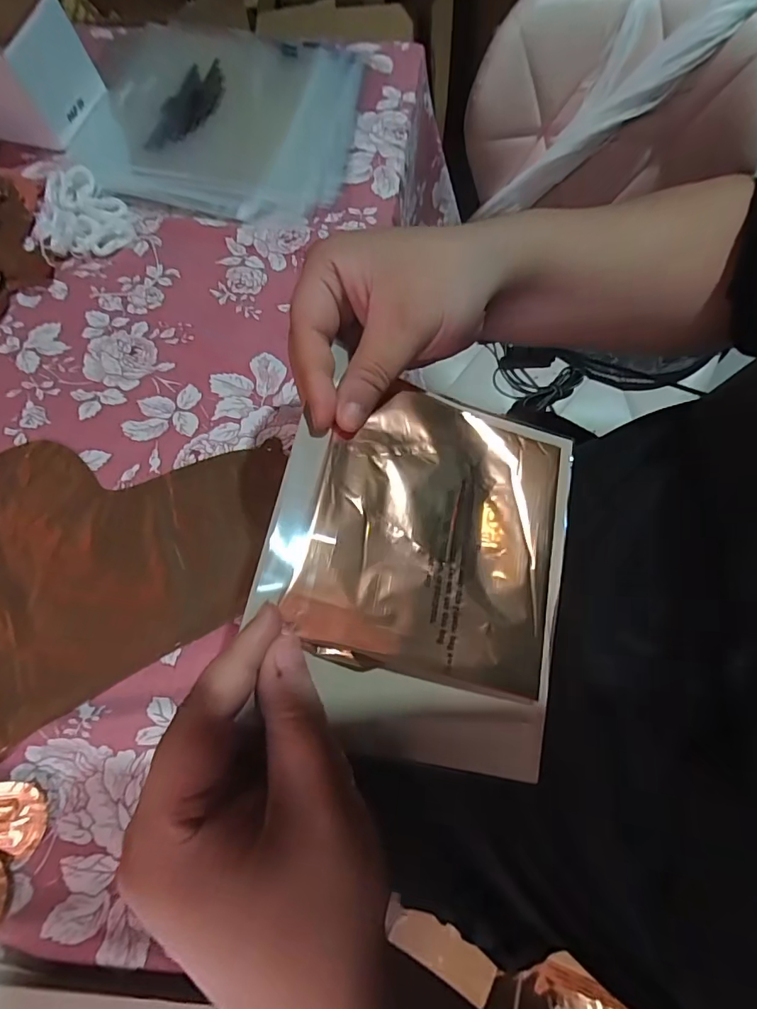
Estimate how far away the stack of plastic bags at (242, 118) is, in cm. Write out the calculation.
Edges: (71, 140), (353, 138)
Actual size ~ 26.9 cm
Size in pixels = sqrt((353 - 71)**2 + (140 - 138)**2) = 282 px
Focal length ~ 490 px
Distance = focal length * actual size / size in pixels = 490 * 26.9 / 282 = 46.7 cm
